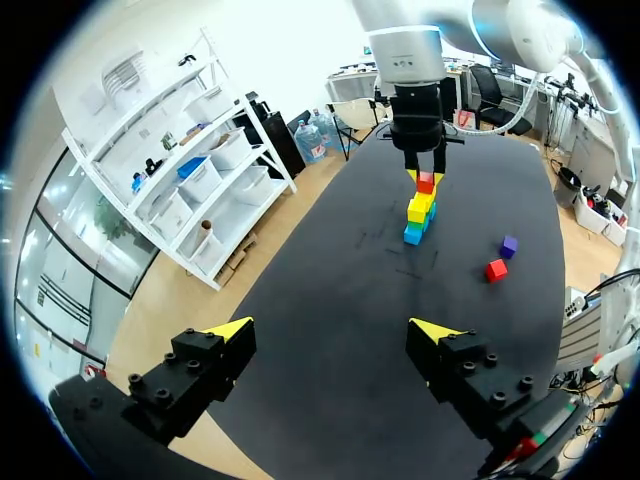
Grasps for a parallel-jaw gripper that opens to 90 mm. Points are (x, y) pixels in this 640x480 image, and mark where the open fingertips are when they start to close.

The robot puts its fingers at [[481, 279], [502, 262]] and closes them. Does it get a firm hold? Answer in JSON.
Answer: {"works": true}

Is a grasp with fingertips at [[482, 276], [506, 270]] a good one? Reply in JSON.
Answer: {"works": true}

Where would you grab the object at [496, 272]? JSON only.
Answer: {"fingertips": [[486, 264], [498, 285]]}

